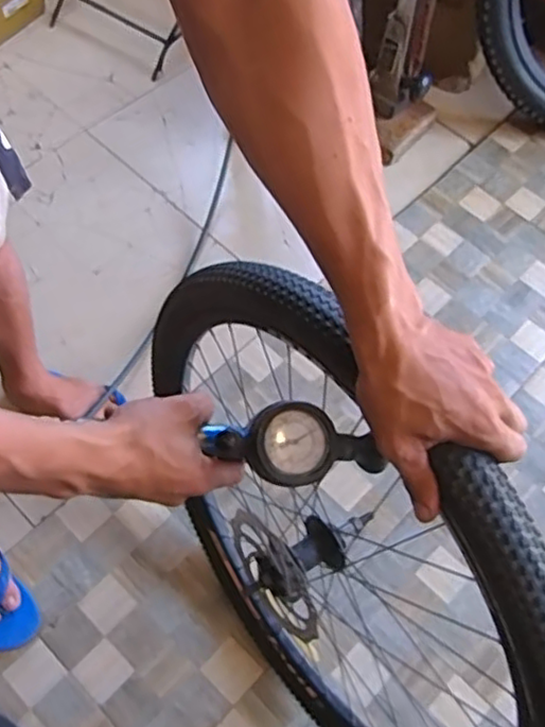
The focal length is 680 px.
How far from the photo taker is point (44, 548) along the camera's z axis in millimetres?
1017

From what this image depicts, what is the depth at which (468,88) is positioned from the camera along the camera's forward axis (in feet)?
5.189

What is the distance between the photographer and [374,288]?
41.5 centimetres

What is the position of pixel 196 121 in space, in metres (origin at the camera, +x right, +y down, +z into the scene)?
(-0.163, -0.514, 1.462)

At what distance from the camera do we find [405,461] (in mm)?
460

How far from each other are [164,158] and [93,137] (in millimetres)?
160

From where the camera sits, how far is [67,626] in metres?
0.975

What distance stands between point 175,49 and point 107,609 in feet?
3.921

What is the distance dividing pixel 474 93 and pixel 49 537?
4.256 ft

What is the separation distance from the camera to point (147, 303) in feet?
4.152

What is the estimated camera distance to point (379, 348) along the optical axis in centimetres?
43.6

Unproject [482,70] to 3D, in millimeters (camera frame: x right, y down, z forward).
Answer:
(458, -639, 1547)

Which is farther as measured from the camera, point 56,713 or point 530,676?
point 56,713

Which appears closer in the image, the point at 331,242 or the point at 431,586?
the point at 331,242

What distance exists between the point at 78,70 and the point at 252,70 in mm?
1343

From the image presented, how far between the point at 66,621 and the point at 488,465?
2.476ft

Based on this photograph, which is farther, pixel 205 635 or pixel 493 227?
pixel 493 227

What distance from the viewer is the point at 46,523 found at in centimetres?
103.4

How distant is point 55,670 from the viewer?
0.947 meters

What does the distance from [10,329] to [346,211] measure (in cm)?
65.2

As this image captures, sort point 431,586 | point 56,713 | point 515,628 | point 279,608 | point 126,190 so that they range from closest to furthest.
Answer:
point 515,628 < point 279,608 < point 56,713 < point 431,586 < point 126,190

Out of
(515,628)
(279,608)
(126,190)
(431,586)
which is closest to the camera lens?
(515,628)

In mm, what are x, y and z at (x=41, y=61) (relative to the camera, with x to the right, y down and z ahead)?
(-516, -674, 1517)
